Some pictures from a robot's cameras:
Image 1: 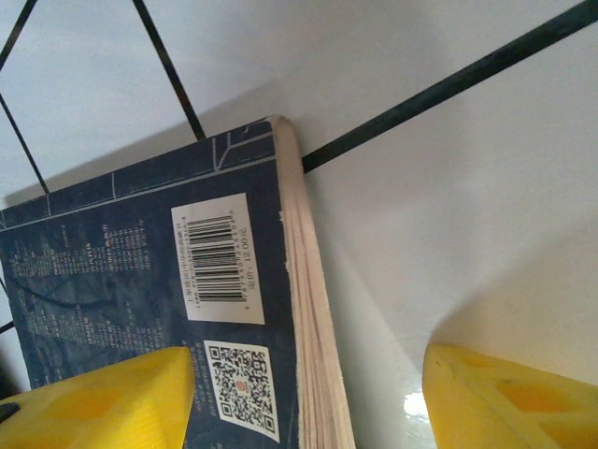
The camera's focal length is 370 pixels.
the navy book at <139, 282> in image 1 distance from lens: 12.6 centimeters.
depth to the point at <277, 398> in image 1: 10.0 centimeters.
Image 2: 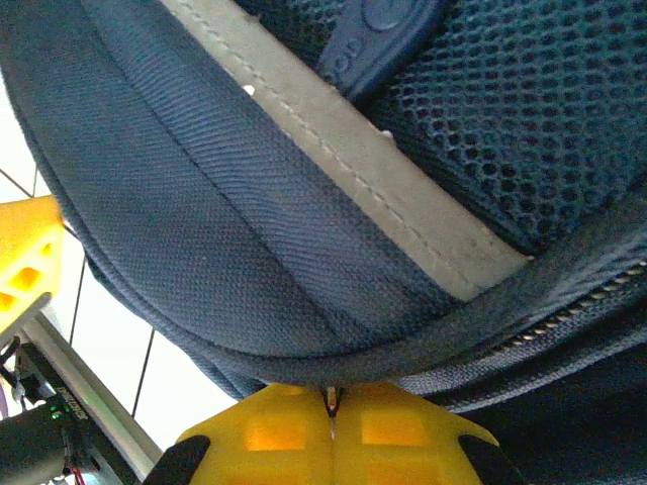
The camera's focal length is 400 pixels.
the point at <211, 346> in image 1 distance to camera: 11.1 centimeters.
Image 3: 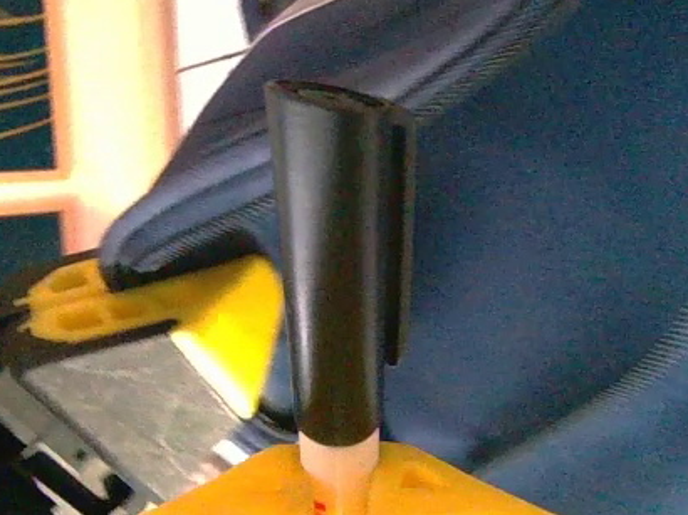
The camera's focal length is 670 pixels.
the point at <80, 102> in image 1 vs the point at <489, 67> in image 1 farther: The point at <80, 102> in image 1.
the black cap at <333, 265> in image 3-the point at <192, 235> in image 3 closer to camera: The black cap at <333, 265> in image 3.
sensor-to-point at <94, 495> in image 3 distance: 17.1 centimeters.
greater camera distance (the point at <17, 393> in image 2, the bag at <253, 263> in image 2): The point at <17, 393> in image 2.
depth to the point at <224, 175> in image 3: 13.3 centimeters.
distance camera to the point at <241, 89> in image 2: 8.5 centimeters.
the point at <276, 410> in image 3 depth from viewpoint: 19.3 centimeters.
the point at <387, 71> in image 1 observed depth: 8.0 centimeters.
